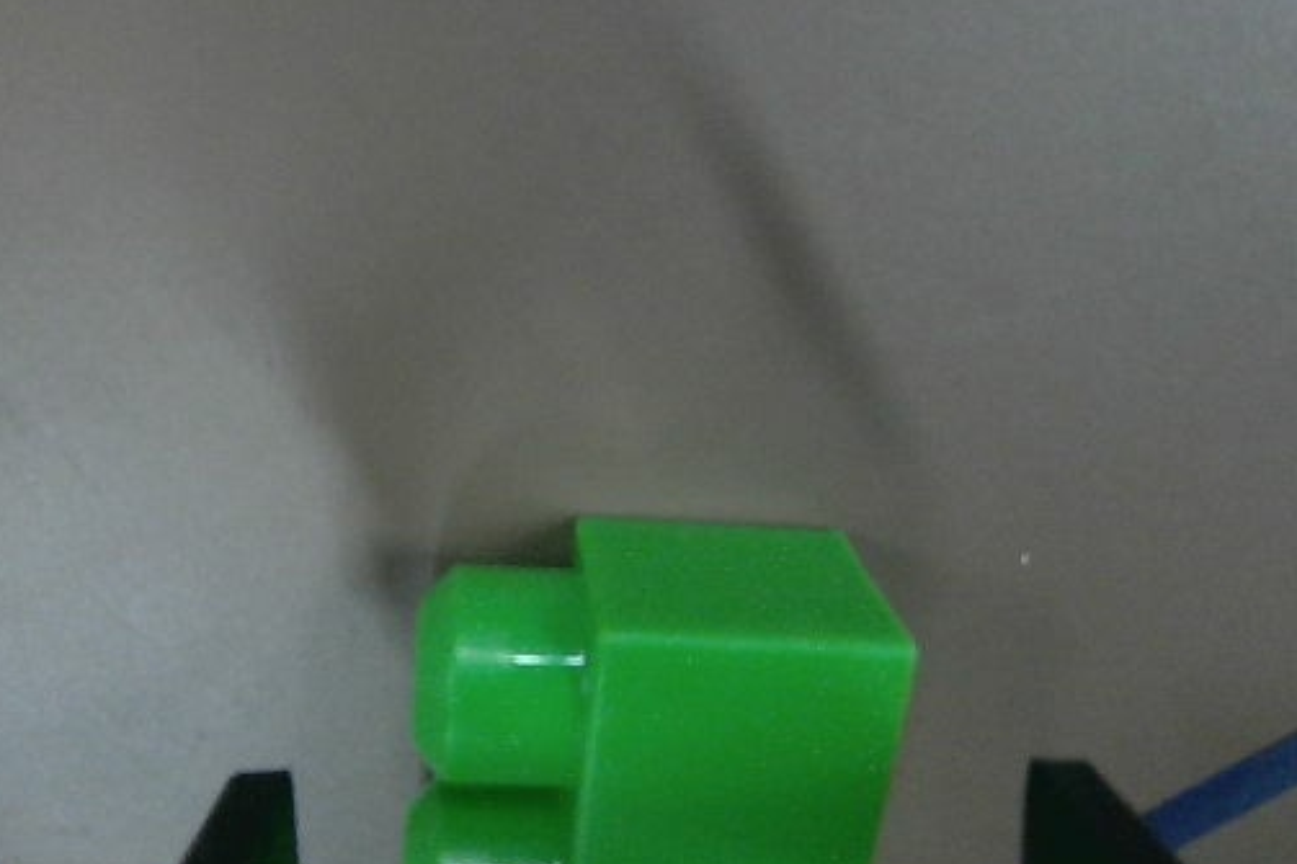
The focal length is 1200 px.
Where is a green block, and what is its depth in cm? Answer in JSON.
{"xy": [658, 728], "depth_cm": 13.6}
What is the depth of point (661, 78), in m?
0.145
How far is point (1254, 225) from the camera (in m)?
0.158
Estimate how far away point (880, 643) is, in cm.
13.6
